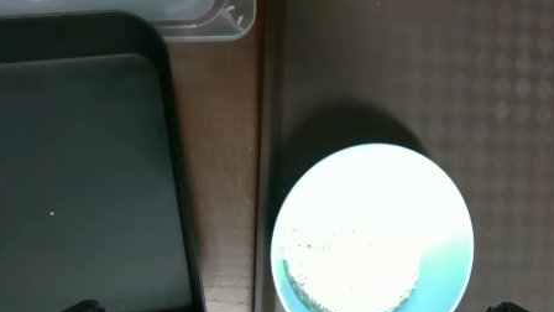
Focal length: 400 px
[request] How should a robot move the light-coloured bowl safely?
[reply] Grip it by the rim and keep it level so the white contents don't spill.
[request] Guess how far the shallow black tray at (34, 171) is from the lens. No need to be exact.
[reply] 9 inches
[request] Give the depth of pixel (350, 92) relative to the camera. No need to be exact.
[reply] 11 inches
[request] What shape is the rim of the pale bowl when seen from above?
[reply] Round.
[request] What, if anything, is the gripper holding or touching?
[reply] The gripper doesn't appear to be holding or touching anything.
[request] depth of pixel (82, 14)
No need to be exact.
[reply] 8 inches
